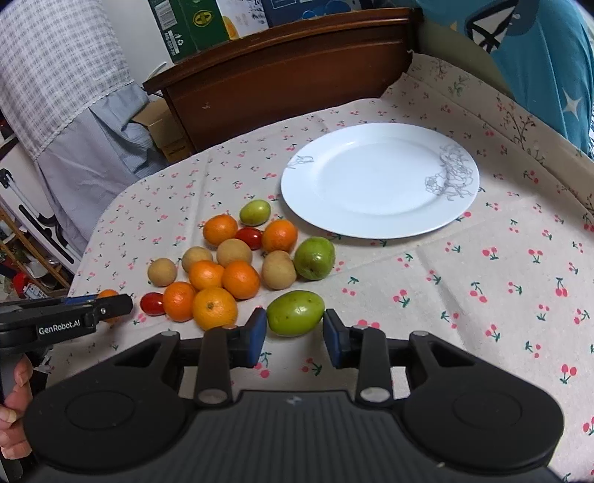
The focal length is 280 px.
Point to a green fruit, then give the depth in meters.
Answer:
(295, 313), 0.146 meters

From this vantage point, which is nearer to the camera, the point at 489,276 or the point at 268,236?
the point at 489,276

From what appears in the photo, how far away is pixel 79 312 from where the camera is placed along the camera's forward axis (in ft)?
0.436

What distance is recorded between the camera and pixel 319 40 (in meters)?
0.350

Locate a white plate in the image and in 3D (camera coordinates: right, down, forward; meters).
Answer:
(378,178), at (0.087, -0.072, 0.266)

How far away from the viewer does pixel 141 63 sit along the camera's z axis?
0.659 meters

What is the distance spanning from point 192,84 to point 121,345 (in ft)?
1.398

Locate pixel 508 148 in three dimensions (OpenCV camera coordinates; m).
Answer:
(0.229, -0.107, 0.213)

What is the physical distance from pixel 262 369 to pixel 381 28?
49.2 cm

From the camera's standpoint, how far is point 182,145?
0.624 metres

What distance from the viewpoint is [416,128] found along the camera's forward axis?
298 millimetres

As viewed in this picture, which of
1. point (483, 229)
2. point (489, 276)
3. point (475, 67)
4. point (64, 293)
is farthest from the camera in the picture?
point (64, 293)

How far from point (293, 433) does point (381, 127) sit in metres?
0.353

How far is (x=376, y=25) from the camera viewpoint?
12.36 inches

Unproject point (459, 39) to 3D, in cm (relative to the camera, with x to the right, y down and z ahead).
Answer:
(20.9, -26.4, 22.4)

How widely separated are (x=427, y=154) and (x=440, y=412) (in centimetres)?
29.2

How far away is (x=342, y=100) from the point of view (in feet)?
1.413

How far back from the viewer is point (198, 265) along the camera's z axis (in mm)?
214

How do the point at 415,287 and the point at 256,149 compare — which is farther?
the point at 256,149
